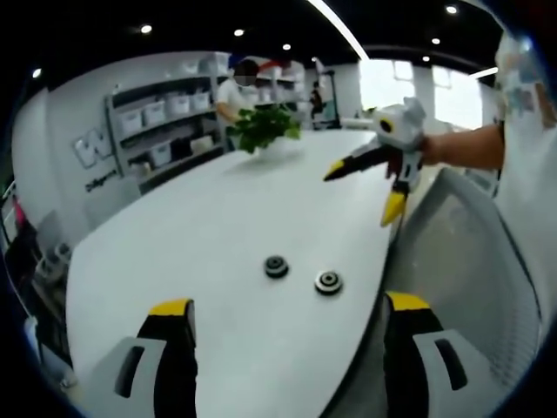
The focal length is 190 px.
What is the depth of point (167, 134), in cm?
208.5
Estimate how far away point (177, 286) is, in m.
0.306
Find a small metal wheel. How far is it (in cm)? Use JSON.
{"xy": [329, 282], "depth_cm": 26.3}
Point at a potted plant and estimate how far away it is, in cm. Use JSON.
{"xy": [262, 128], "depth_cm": 79.7}
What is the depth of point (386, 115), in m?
0.207
